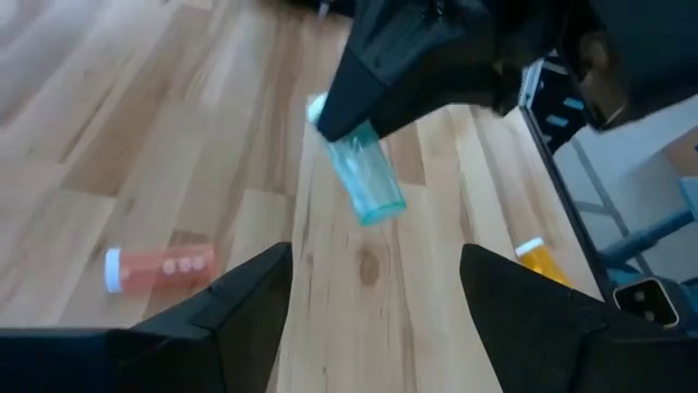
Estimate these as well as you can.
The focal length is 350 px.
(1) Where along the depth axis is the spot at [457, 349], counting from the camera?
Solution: Roughly 0.272 m.
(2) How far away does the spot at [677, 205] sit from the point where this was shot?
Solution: Roughly 2.204 m.
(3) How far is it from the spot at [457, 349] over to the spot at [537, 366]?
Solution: Roughly 0.221 m.
